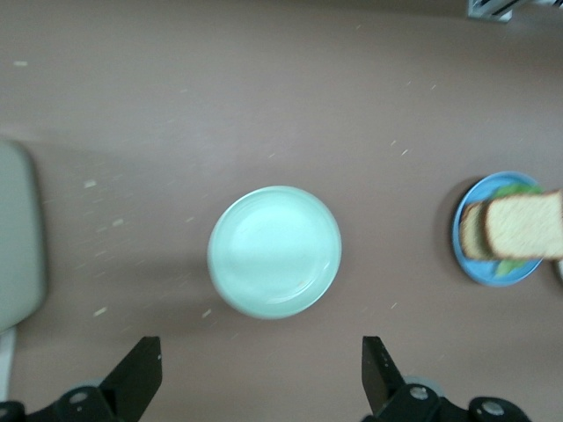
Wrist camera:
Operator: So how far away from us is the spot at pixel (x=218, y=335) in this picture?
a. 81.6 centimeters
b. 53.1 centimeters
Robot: b
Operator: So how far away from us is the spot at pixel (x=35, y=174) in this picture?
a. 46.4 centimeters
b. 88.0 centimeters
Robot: a
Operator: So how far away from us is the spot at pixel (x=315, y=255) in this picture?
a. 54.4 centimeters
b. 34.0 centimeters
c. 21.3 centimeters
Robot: a
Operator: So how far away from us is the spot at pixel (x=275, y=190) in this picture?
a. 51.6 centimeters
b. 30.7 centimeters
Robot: a
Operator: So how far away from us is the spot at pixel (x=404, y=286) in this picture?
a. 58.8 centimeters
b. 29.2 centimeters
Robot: a
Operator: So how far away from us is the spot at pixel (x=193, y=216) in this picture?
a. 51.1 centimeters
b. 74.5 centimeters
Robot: a
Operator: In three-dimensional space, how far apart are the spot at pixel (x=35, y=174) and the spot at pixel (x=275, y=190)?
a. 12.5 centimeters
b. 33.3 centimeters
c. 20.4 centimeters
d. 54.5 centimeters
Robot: b
